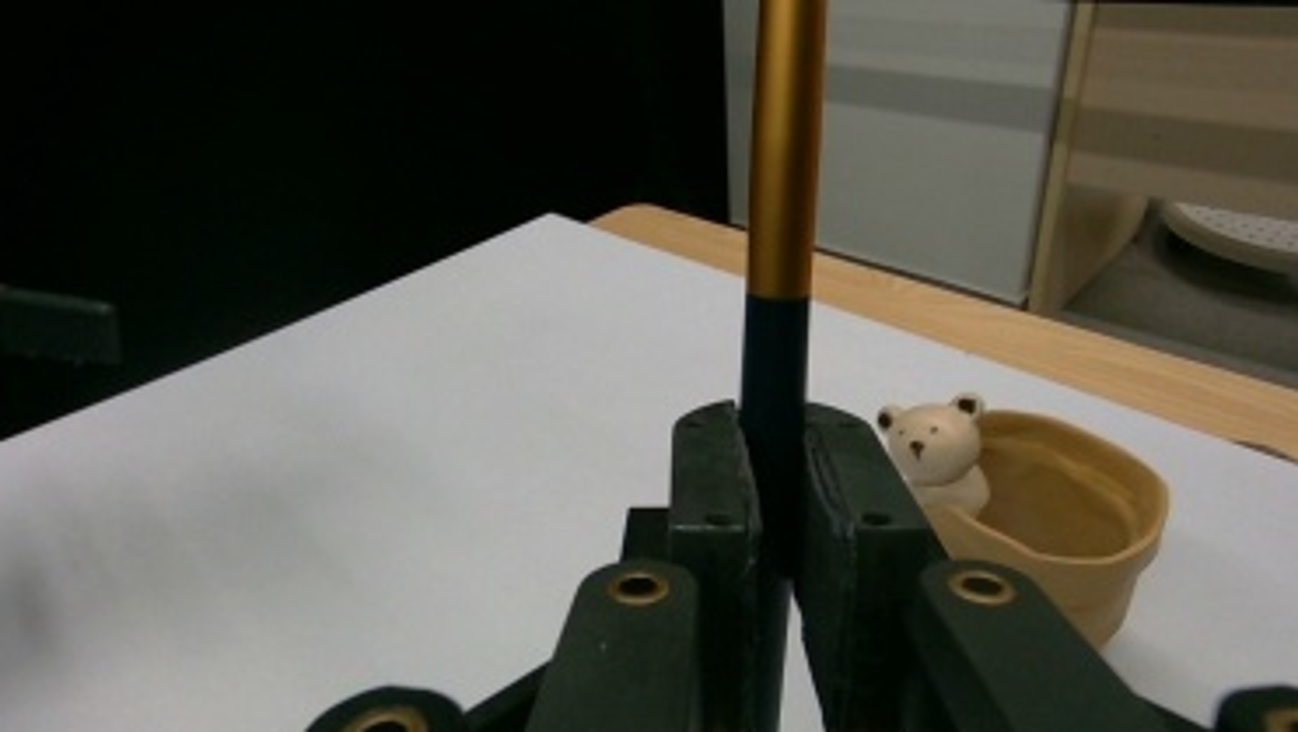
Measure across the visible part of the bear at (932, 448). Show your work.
Physical size ~ 3.0 cm
Edges: (929, 403), (937, 501)
Size in the image = sqrt((937 - 929)**2 + (501 - 403)**2) = 98 px
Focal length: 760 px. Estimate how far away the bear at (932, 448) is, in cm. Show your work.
Distance from the camera = focal length * physical size / size in the image = 760 * 3.0 / 98 = 23.3 cm
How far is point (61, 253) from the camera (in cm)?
89.2
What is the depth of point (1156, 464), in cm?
34.8
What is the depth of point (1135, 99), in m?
1.224
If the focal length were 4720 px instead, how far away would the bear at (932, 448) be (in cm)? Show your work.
Distance from the camera = focal length * physical size / size in the image = 4720 * 3.0 / 98 = 144.5 cm
